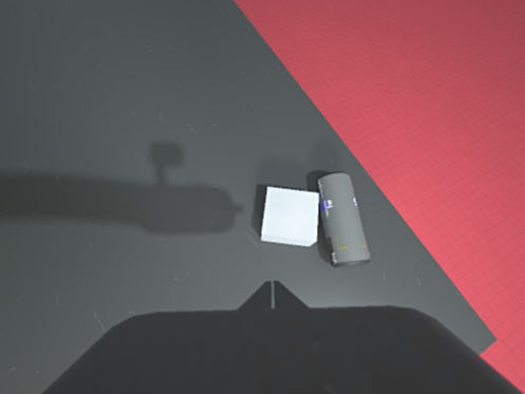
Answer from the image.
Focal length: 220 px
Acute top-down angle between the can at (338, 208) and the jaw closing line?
86 deg
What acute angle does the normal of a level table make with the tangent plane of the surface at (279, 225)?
90 deg
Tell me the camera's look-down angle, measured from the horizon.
69 deg
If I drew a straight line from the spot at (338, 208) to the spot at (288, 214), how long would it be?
3 in
